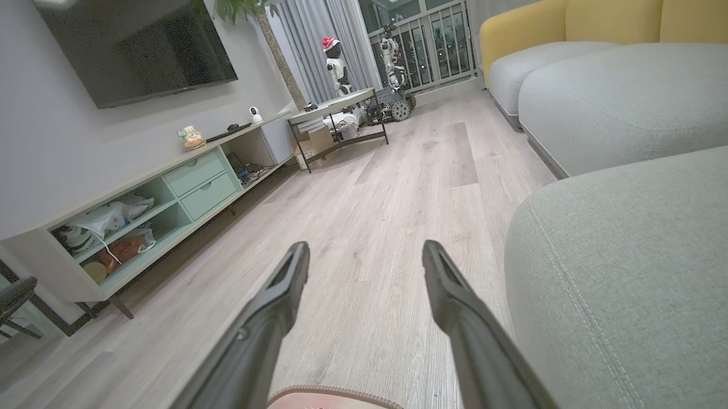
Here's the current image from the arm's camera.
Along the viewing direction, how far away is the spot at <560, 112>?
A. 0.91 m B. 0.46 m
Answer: A.
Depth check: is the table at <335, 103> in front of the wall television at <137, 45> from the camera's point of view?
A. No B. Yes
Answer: A.
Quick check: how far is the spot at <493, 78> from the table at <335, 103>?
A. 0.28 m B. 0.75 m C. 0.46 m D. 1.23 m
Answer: D.
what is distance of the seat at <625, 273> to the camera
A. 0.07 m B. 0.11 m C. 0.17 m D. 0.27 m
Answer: D.
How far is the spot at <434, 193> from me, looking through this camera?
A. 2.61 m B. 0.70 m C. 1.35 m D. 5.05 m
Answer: C.
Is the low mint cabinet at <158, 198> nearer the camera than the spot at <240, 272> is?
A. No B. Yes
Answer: A.
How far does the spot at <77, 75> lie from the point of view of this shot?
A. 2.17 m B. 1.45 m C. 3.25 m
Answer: B.
